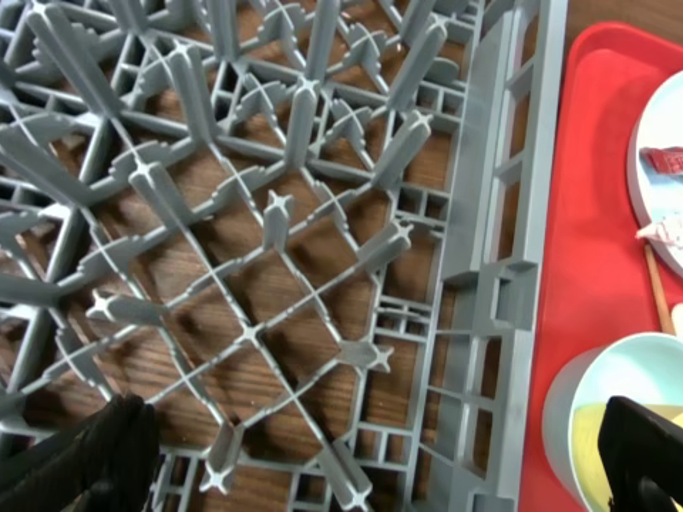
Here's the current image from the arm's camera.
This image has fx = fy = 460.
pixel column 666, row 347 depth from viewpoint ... 26 cm.
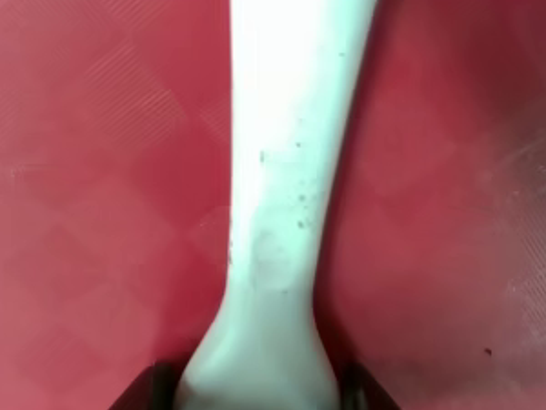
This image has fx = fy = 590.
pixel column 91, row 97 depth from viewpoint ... 8 cm.
